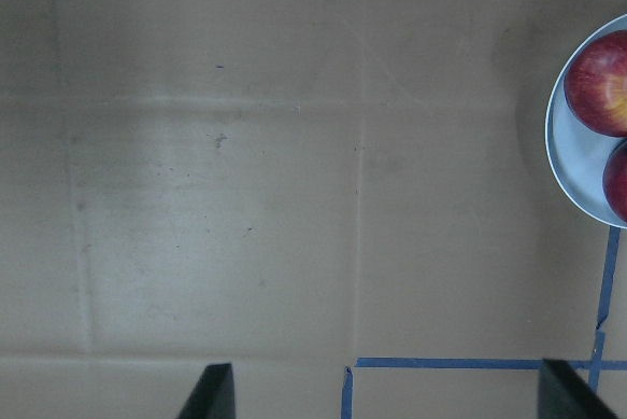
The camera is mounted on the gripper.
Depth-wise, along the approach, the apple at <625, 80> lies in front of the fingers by 21 centimetres.
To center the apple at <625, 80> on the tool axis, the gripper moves 18 centimetres right and 12 centimetres up.
